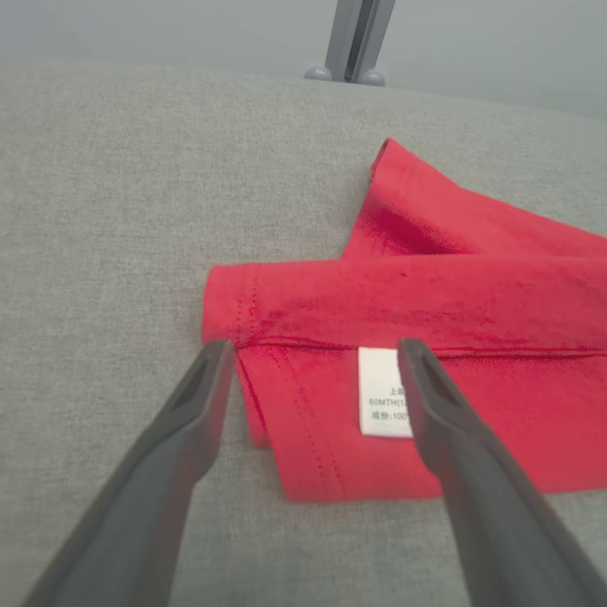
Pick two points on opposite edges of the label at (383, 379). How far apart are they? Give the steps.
Real size ≈ 3.0 cm
Endpoints: (383, 348), (385, 437)
Size in pixels = √((385 − 383)² + (437 − 348)²) = 89 px
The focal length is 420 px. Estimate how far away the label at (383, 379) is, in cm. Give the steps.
Depth = focal length × real size ÷ size in pixels = 420 × 3.0 ÷ 89 = 14.2 cm
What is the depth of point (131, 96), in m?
0.25
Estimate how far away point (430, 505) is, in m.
0.14
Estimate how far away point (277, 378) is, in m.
0.14
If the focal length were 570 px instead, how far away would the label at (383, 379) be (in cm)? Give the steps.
Depth = focal length × real size ÷ size in pixels = 570 × 3.0 ÷ 89 = 19.2 cm
